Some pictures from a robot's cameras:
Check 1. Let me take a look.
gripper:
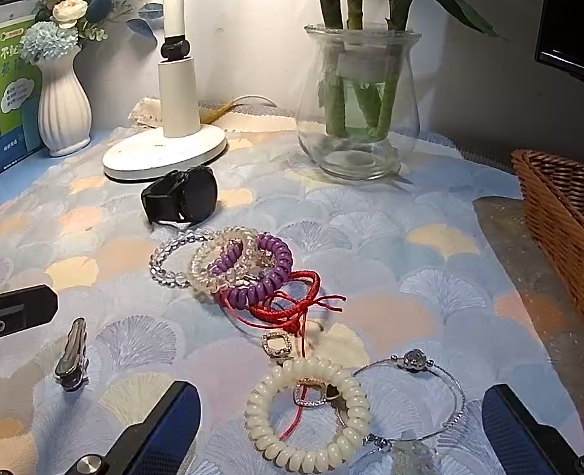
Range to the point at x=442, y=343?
Somewhere near 7.4 inches.
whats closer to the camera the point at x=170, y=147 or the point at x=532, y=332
Going with the point at x=532, y=332.
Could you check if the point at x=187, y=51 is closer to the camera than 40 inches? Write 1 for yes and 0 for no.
1
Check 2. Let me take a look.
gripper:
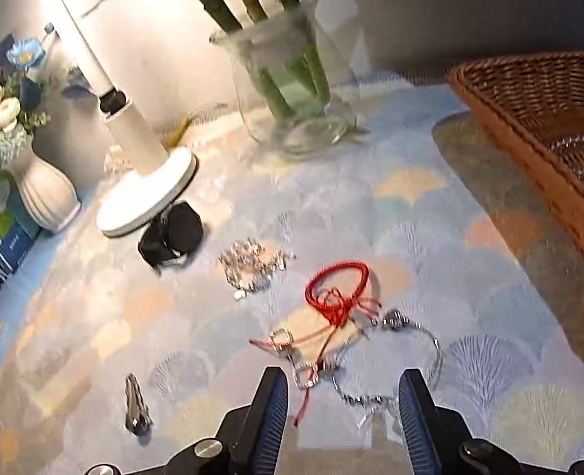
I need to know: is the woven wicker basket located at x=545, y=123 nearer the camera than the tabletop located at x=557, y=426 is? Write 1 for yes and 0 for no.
0
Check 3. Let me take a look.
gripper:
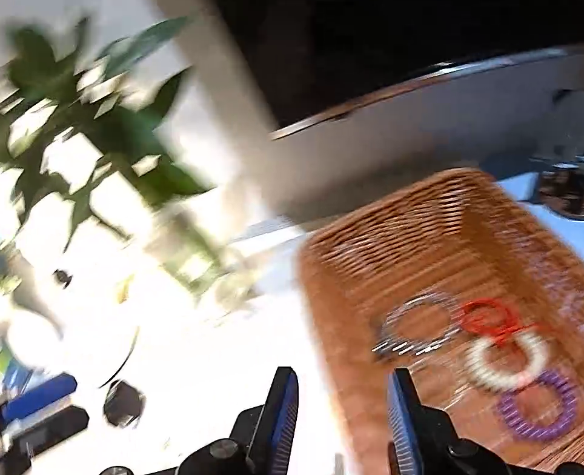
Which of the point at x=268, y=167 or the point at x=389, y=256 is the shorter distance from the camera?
The point at x=389, y=256 is the nearer one.
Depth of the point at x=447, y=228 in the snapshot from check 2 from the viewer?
I'd estimate 9.7 inches.
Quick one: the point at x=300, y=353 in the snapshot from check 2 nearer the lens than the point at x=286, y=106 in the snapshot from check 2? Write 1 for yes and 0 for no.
1
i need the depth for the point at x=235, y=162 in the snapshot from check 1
16.4 inches.
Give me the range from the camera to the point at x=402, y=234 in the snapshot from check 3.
The camera is 13.9 inches from the point at x=402, y=234 in the snapshot from check 3.
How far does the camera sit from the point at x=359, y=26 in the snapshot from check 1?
Roughly 13.5 inches from the viewpoint.
